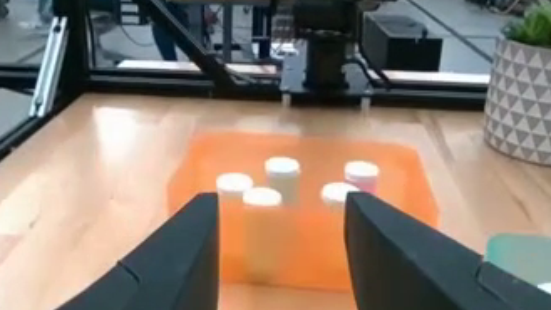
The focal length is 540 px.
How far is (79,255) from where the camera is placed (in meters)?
0.41

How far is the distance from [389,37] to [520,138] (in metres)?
1.93

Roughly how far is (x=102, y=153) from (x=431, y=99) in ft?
1.48

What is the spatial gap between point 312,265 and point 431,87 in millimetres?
492

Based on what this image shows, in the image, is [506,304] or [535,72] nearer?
[506,304]

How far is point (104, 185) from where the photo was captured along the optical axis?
1.698 feet

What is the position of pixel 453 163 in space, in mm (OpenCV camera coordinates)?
(191, 8, 602)

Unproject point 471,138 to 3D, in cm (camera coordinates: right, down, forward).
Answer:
(23.6, -2.1, 67.1)

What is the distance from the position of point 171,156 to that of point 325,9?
28.3cm

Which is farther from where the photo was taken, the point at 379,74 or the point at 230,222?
the point at 379,74

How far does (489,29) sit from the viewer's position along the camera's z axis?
14.273 ft

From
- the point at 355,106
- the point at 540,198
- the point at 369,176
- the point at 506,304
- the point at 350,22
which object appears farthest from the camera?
the point at 355,106

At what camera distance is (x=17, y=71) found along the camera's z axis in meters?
0.81

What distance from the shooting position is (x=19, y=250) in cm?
41.4

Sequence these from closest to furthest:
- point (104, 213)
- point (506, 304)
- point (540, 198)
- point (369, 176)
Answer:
1. point (506, 304)
2. point (369, 176)
3. point (104, 213)
4. point (540, 198)

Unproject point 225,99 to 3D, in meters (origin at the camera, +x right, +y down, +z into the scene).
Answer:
(-0.072, -0.079, 0.764)

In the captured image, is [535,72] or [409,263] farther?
[535,72]

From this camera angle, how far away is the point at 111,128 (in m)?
0.65

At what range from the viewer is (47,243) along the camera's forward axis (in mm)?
423

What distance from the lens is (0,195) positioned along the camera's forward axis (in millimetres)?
491

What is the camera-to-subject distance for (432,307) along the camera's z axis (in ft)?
0.24

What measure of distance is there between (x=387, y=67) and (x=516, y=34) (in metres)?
1.89

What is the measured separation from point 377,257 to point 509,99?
1.887 ft
